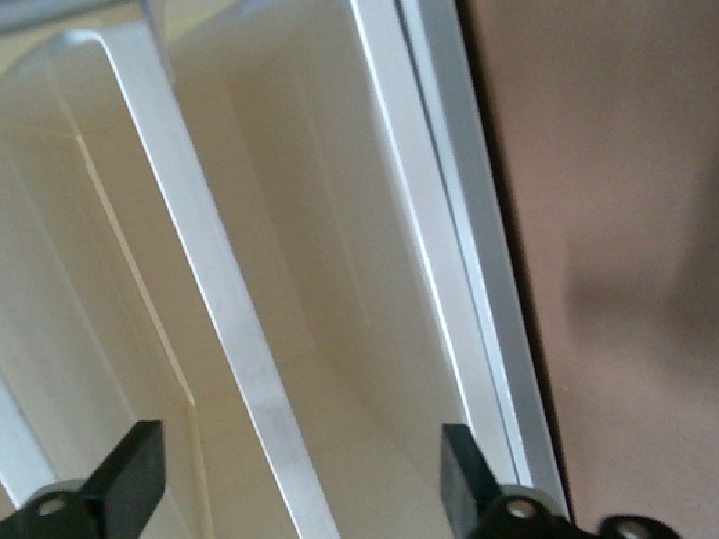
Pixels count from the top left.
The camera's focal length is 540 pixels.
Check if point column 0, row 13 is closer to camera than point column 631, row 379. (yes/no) yes
